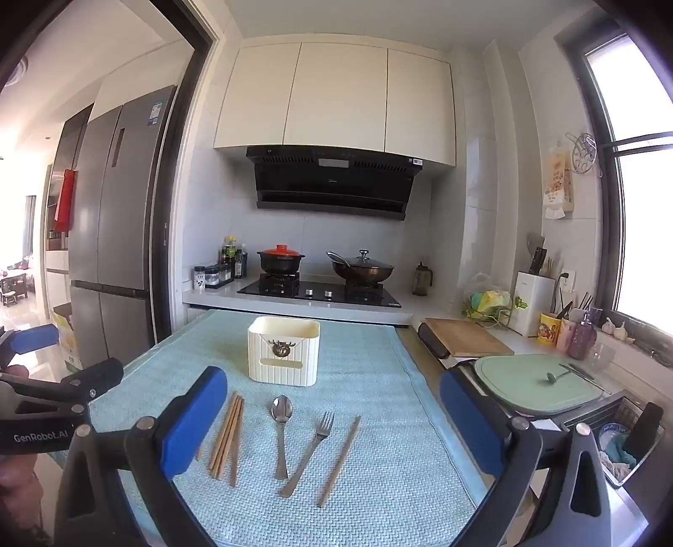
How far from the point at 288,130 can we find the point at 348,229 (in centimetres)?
69.7

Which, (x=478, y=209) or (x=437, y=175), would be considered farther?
(x=437, y=175)

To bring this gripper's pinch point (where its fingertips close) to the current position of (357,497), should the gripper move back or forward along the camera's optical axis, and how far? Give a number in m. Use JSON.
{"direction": "forward", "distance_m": 0.146}

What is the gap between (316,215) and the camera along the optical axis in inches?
60.04

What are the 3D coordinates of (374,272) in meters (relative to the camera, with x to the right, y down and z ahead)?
(0.201, -0.090, 1.205)

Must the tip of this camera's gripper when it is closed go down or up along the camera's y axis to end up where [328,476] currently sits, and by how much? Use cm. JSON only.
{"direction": "down", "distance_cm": 24.1}

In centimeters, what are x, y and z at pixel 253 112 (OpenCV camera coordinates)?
(-40.7, -92.2, 105.6)

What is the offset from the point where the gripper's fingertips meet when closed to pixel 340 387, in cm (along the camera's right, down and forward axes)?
(1.7, 18.9, 44.9)

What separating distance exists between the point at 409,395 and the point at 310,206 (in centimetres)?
120.1

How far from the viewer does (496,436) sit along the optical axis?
6.5cm

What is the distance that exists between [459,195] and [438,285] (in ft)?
1.621

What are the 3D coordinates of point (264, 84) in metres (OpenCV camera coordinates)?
(-0.364, -1.105, 1.021)

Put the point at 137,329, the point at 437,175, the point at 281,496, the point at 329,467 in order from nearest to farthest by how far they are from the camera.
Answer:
the point at 281,496
the point at 329,467
the point at 137,329
the point at 437,175

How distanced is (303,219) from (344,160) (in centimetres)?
47.9

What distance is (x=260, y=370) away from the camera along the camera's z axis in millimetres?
554

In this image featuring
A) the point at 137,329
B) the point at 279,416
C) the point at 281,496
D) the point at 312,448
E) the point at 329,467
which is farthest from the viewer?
the point at 137,329

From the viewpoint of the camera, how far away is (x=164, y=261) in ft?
3.060

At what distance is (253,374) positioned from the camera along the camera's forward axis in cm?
55.8

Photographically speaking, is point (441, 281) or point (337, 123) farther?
point (441, 281)

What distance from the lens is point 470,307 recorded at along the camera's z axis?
3.342 ft

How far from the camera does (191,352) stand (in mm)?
641

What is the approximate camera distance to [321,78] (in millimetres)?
1013

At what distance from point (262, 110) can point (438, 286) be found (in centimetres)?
132.3

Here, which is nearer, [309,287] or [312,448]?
[312,448]

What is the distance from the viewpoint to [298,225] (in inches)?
60.55

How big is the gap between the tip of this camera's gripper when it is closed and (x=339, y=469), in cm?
31.1

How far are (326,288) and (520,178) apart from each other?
1118 millimetres
